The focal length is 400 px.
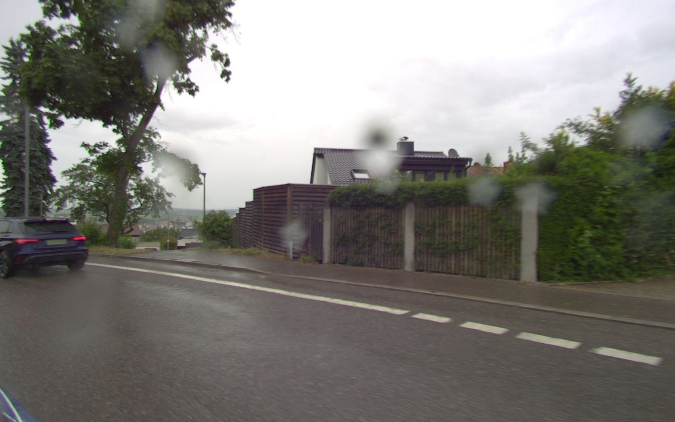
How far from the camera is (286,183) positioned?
11.5 metres

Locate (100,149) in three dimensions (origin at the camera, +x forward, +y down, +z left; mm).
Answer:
(15736, -2326, 9285)

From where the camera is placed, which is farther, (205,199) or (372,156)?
(372,156)

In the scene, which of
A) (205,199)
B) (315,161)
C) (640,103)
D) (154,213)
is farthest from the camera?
(154,213)

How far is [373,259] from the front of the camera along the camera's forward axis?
9.84m

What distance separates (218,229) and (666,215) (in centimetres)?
1316

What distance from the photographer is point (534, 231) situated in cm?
727

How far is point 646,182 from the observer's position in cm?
761

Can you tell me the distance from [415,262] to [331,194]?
2.80 metres

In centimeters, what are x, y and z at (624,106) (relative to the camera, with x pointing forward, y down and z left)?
(944, -234, -664)

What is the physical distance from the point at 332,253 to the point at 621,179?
6355 millimetres

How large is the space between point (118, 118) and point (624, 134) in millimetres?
16994

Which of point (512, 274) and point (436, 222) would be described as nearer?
point (512, 274)

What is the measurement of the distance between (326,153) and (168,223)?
25.0 m

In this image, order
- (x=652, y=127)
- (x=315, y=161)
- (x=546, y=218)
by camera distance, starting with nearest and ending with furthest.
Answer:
(x=546, y=218)
(x=652, y=127)
(x=315, y=161)

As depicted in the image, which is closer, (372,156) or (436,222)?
(436,222)

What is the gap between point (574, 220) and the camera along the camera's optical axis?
24.2 feet

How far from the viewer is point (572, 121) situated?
887 centimetres

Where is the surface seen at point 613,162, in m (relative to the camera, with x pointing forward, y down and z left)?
(7.65, -0.88, -5.19)

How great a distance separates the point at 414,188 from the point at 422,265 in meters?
1.62

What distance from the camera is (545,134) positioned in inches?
296

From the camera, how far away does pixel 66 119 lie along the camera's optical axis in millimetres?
15099

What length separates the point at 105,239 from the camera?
986 cm
